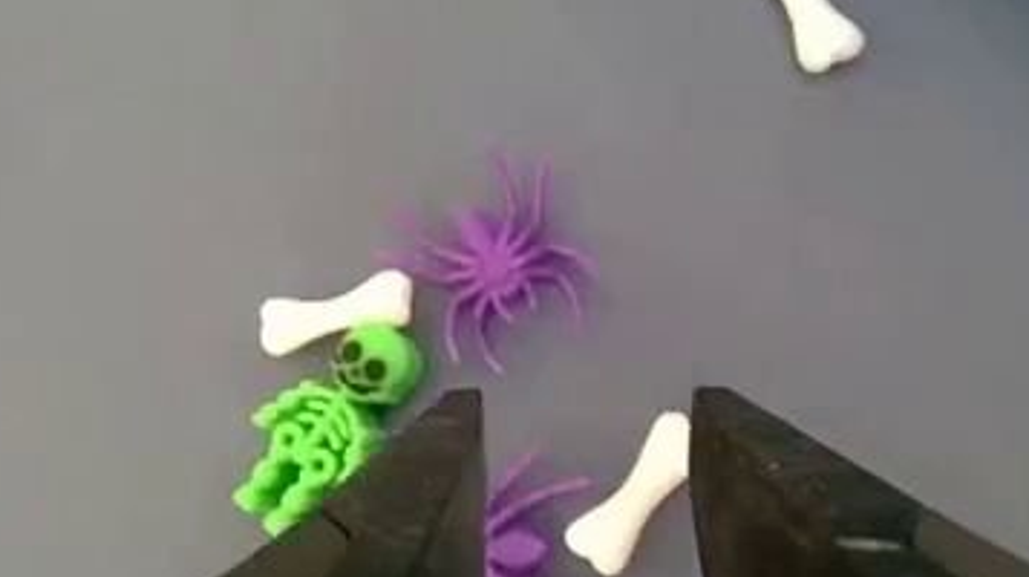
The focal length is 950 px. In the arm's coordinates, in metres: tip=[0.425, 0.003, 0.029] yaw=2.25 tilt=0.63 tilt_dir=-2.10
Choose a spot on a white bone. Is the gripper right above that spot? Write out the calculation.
White bone: pixel (629, 494)
Where the gripper would land: (633, 446)
Gap right in the picture ≈ -0.001 m
Gap up in the picture ≈ -0.007 m
Picture right, in the arm's axes = (cos(yaw), sin(yaw)) = (cos(2.25), sin(2.25)) = (-0.628, 0.778)
Picture up, in the arm's axes = (-sin(yaw), cos(yaw)) = (-0.778, -0.628)
Move = gap right × picture right + gap up × picture up = -0.001 × (-0.628, 0.778) + (-0.007) × (-0.778, -0.628) = (0.006, 0.004) m
Target = tip + move = (0.425, 0.003) + (0.006, 0.004) = (0.431, 0.007) m
Distance to move = √(0.006² + 0.004²) = 0.007 m
Lined up (within 0.02 m)? 0.007 < 0.02, so yes
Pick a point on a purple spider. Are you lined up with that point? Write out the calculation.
Purple spider: pixel (523, 546)
Where the gripper would land: (633, 446)
Gap right in the picture ≈ -0.017 m
Gap up in the picture ≈ -0.015 m
Picture right, in the arm's axes = (cos(yaw), sin(yaw)) = (cos(2.25), sin(2.25)) = (-0.628, 0.778)
Picture up, in the arm's axes = (-sin(yaw), cos(yaw)) = (-0.778, -0.628)
Move = gap right × picture right + gap up × picture up = -0.017 × (-0.628, 0.778) + (-0.015) × (-0.778, -0.628) = (0.022, -0.004) m
Target = tip + move = (0.425, 0.003) + (0.022, -0.004) = (0.447, -0.001) m
Distance to move = √(0.022² + (-0.004)²) = 0.022 m
Lined up (within 0.02 m)? 0.022 ≥ 0.02, so no
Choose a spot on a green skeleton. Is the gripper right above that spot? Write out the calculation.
Green skeleton: pixel (318, 431)
Where the gripper would land: (633, 446)
Gap right in the picture ≈ -0.045 m
Gap up in the picture ≈ 0.002 m
Picture right, in the arm's axes = (cos(yaw), sin(yaw)) = (cos(2.25), sin(2.25)) = (-0.628, 0.778)
Picture up, in the arm's axes = (-sin(yaw), cos(yaw)) = (-0.778, -0.628)
Move = gap right × picture right + gap up × picture up = -0.045 × (-0.628, 0.778) + 0.002 × (-0.778, -0.628) = (0.027, -0.036) m
Target = tip + move = (0.425, 0.003) + (0.027, -0.036) = (0.452, -0.033) m
Distance to move = √(0.027² + (-0.036)²) = 0.045 m
Lined up (within 0.02 m)? 0.045 ≥ 0.02, so no
